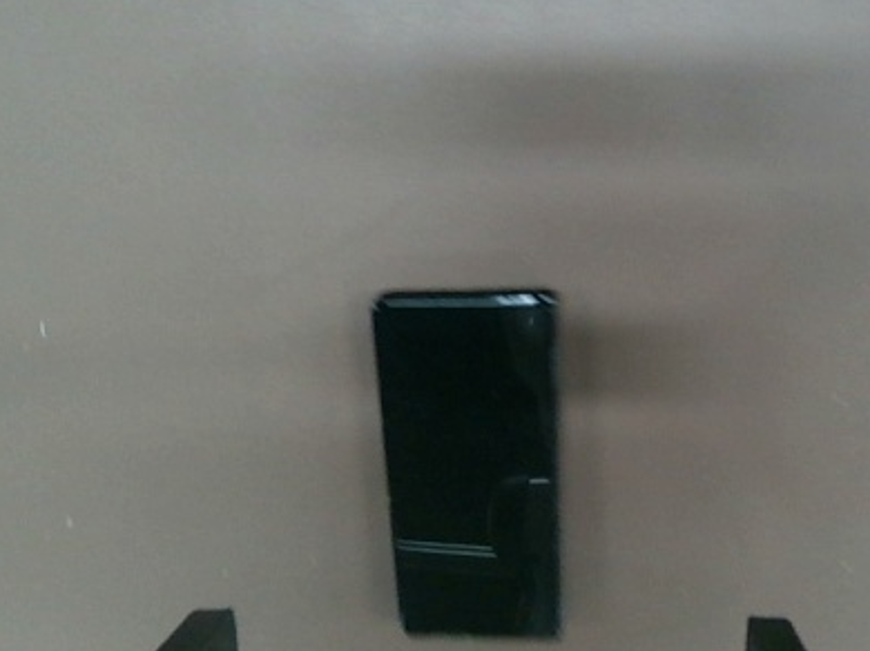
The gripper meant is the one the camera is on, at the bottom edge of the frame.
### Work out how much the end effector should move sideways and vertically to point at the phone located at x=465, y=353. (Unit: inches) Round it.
1 in to the left, 1 in up

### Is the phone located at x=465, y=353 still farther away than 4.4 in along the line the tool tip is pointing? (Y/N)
Y

